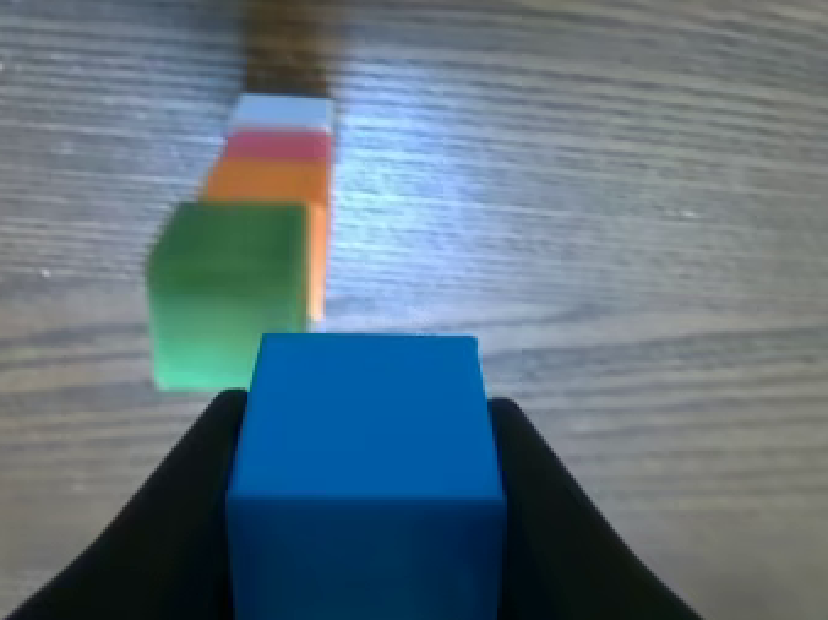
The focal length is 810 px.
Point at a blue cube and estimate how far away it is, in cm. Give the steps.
Pixel: (368, 501)
Edges: (231, 480), (500, 480)
Apparent size = 500 - 231 = 269 px
Real size ≈ 2.6 cm
Distance = focal length * real size / apparent size = 810 * 2.6 / 269 = 7.8 cm
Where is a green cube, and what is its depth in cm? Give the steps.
Pixel: (226, 263)
Edges: (150, 296), (304, 296)
Apparent size = 304 - 150 = 154 px
Real size ≈ 2.7 cm
Distance = focal length * real size / apparent size = 810 * 2.7 / 154 = 14.2 cm
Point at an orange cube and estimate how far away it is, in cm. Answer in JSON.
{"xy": [248, 177], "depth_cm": 17.5}
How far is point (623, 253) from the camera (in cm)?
24.6
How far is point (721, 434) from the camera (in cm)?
27.0
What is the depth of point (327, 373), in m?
0.091
